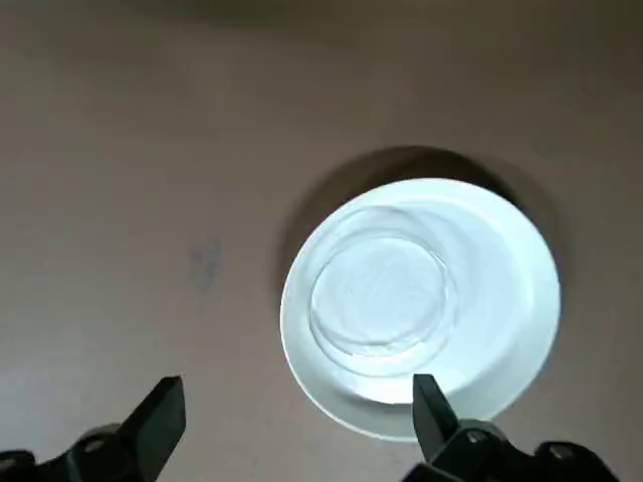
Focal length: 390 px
Estimate depth: the spot at pixel column 336, row 462. Report lengths in inches. Roughly is fine.
=> Roughly 12 inches.
Work out how far the spot at pixel column 457, row 94 is from the camera's viewpoint. Report lengths in inches. Roughly is fine.
=> I'd estimate 10 inches.
For the spot at pixel column 104, row 319 and the spot at pixel column 429, row 399, how much farther from the camera is the first (inches)? Roughly is fine.
=> About 6 inches.
What's the camera's distance to the spot at pixel column 80, row 256 (inches)? Roughly is fine.
=> About 10 inches.
Range to the spot at pixel column 210, row 187 (inches)? Roughly is fine.
=> 10 inches or so.
